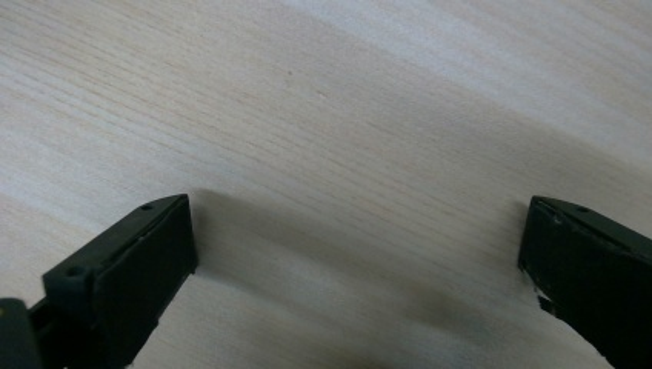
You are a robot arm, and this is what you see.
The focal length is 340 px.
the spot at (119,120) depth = 9.4 cm
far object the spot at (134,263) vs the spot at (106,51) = The spot at (106,51)
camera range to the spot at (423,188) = 9.4 cm
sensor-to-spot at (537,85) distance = 9.1 cm
